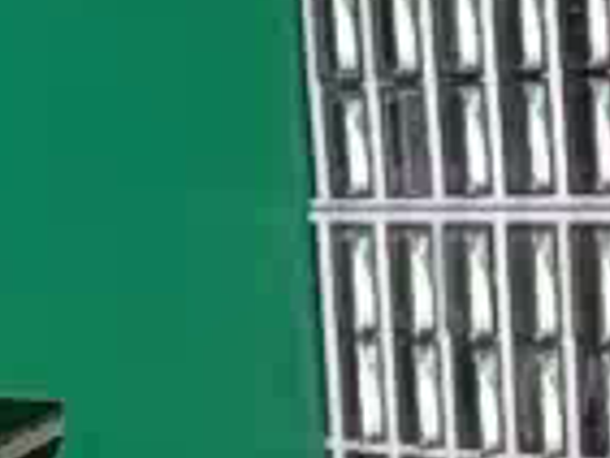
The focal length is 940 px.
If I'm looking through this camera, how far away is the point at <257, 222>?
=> Approximately 60.1 centimetres.
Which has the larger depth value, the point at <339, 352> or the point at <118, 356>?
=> I think the point at <339, 352>.
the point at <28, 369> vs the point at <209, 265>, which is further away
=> The point at <209, 265> is deeper.
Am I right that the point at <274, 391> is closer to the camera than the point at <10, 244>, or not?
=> no
